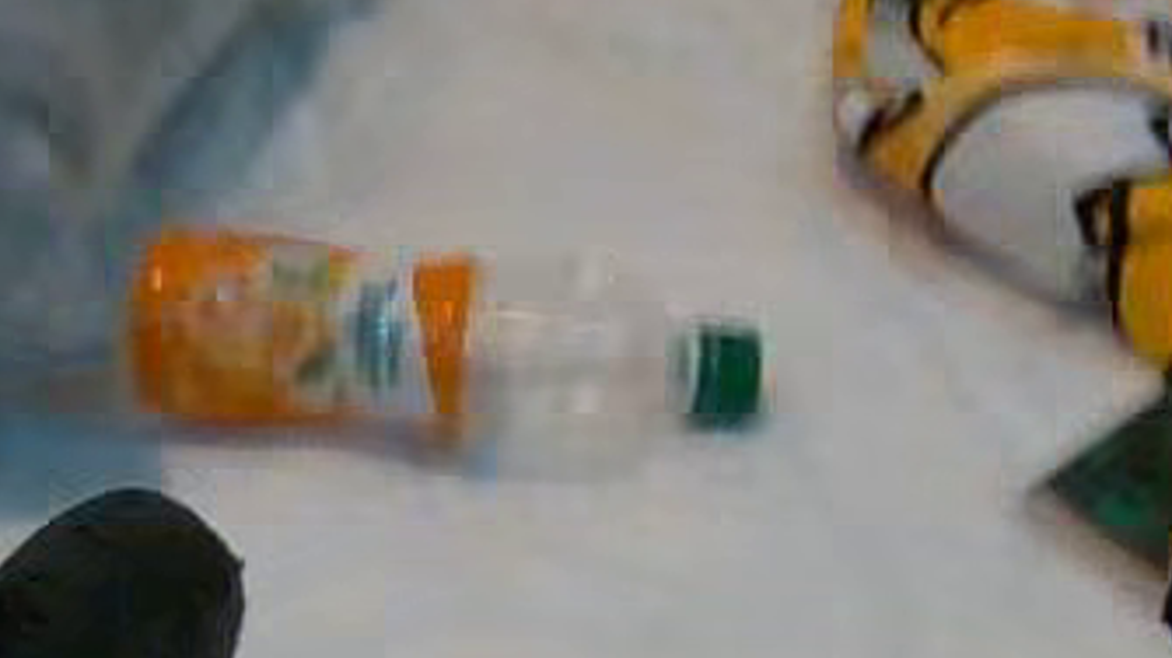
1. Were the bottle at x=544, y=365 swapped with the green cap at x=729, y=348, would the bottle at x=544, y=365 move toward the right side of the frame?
Yes
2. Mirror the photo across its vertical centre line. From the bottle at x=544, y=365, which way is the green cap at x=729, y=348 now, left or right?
Left
